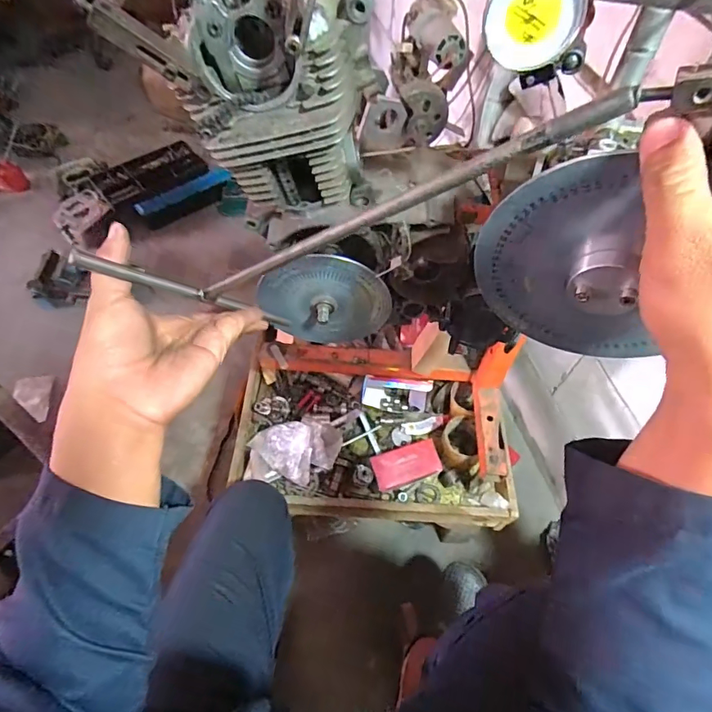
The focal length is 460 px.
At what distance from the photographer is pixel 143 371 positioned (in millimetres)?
305

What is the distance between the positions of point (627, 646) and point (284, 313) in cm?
43.7

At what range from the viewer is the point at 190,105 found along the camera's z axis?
16.39 inches

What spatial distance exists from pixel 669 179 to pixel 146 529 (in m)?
0.359

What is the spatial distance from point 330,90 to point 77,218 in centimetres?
166.1

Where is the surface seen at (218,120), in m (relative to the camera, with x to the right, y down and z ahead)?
(-0.128, -0.219, 0.426)

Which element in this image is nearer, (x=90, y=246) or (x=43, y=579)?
(x=43, y=579)

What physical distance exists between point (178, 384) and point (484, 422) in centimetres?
61.7

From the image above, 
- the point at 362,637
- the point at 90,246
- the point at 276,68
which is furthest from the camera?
the point at 90,246

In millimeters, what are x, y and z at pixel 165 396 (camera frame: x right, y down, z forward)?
(-124, 26, 298)

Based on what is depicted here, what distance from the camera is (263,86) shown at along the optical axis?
1.394 feet

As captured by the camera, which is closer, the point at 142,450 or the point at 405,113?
the point at 142,450

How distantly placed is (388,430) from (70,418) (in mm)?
728

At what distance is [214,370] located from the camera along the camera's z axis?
0.329m

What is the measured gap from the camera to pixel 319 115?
1.386 feet

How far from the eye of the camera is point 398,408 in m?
0.985

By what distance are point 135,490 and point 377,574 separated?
89.4 cm

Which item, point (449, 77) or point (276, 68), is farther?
point (449, 77)

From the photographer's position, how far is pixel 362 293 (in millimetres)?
522

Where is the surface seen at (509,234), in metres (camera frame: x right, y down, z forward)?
(0.098, -0.077, 0.292)

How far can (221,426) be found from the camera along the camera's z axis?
123.5cm

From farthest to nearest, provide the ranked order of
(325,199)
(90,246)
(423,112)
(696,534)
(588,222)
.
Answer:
(90,246) > (423,112) > (325,199) > (588,222) > (696,534)

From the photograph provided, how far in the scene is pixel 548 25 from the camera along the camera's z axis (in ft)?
0.899
